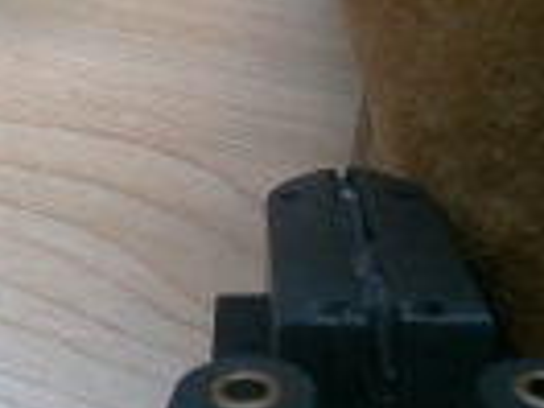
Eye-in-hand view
Where along the depth axis is the spot at pixel (x=47, y=195), counting from the camera (mm)? Answer in a sentence.
=> The picture puts the spot at pixel (x=47, y=195) at a depth of 192 mm.
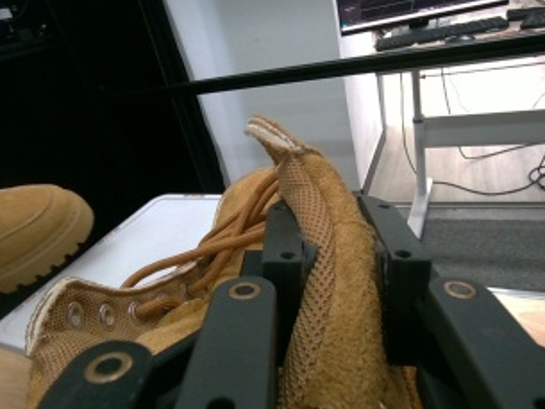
Where along the depth axis is the spot at pixel (x=336, y=236), counting from the camera (mm)? Answer in a sentence.
=> The picture puts the spot at pixel (x=336, y=236) at a depth of 88 mm.
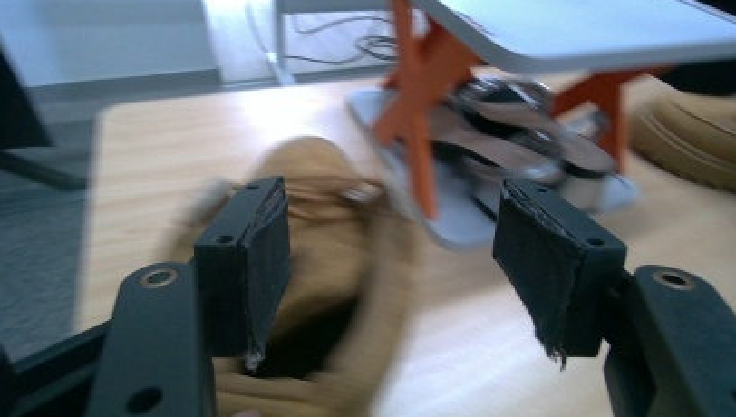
Where along the depth axis is the spot at pixel (x=439, y=116), counting from the camera (mm)? Answer in a sentence.
=> The picture puts the spot at pixel (x=439, y=116) at a depth of 446 mm.
